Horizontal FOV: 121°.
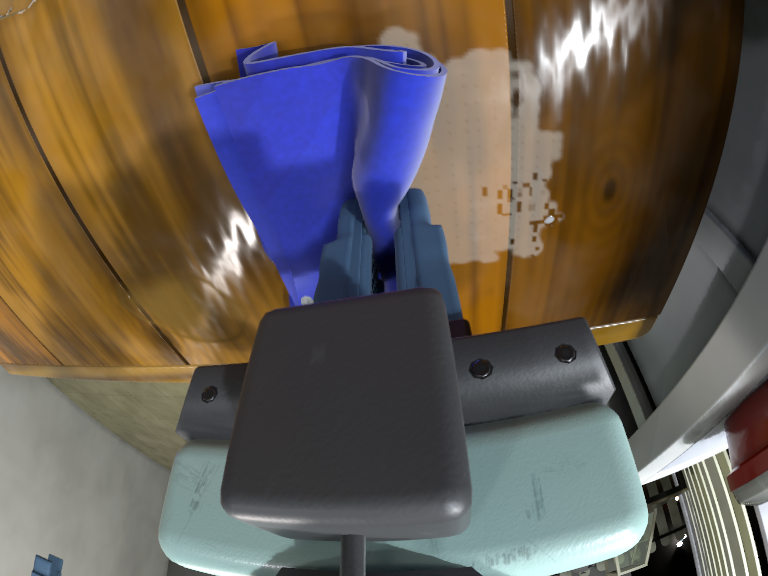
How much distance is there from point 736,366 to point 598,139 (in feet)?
0.604

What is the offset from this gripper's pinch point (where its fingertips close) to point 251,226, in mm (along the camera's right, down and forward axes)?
(-68, -2, 16)

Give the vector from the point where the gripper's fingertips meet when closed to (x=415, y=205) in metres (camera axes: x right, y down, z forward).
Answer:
(0.010, -0.001, -0.023)

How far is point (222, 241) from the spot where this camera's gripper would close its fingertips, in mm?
90

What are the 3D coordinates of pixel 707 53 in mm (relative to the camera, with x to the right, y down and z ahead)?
(156, -113, 98)

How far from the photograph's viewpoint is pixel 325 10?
0.344ft

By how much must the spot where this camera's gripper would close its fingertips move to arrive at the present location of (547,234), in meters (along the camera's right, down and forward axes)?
(0.085, 0.001, 0.022)

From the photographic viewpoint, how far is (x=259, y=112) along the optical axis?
4.31 inches

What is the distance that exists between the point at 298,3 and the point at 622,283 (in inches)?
9.31

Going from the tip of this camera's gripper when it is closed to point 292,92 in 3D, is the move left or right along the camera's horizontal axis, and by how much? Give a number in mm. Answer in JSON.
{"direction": "left", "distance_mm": 32}

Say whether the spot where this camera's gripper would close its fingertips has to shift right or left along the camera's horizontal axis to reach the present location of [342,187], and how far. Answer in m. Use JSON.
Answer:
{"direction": "left", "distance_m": 0.019}

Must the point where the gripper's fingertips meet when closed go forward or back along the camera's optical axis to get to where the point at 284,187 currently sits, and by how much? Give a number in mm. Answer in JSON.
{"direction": "back", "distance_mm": 21}

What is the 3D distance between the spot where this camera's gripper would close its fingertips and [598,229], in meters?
0.118

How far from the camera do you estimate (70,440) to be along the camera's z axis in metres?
1.855

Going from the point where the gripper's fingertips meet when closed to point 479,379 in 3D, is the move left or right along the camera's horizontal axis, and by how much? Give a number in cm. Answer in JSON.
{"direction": "right", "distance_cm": 1.7}

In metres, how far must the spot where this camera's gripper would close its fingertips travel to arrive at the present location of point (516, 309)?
0.111

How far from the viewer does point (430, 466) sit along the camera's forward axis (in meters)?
0.036

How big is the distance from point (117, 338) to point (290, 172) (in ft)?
0.741

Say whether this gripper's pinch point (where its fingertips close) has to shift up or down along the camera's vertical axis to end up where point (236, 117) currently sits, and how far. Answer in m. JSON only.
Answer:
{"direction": "up", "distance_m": 0.030}

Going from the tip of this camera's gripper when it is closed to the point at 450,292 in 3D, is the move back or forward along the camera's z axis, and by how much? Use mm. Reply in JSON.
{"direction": "back", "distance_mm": 58}
